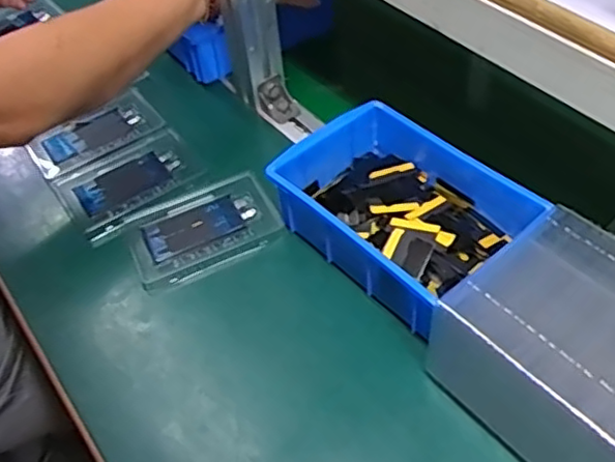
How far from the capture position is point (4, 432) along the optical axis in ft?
2.473

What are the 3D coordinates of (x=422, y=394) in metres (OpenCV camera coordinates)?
(0.082, 0.116, 0.461)

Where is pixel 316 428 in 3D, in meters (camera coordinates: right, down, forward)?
(0.006, 0.139, 0.458)

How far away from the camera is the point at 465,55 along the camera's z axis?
866mm

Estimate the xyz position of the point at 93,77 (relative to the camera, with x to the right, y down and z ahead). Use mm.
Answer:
(-180, -130, 546)

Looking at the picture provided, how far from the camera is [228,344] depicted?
19.62 inches

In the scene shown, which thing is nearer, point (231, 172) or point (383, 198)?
point (383, 198)

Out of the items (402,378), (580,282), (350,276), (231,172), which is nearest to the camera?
(580,282)

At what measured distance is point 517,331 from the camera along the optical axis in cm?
38.9

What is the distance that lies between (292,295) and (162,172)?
19.0 centimetres

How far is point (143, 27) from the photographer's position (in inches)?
22.31

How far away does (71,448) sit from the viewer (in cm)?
110.5

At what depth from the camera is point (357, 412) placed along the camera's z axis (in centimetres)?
45.9

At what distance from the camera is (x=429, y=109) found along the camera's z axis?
0.903 metres

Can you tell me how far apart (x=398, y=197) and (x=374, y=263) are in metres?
0.087

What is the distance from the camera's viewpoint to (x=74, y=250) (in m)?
0.580

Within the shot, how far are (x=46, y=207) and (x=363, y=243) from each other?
11.99 inches

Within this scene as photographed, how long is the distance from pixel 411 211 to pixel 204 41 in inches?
11.63

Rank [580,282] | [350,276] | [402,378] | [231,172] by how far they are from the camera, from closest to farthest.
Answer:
1. [580,282]
2. [402,378]
3. [350,276]
4. [231,172]

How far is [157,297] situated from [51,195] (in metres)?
0.164

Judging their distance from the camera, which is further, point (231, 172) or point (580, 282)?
point (231, 172)

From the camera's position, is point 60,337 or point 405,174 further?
point 405,174

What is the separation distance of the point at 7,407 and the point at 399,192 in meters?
0.517
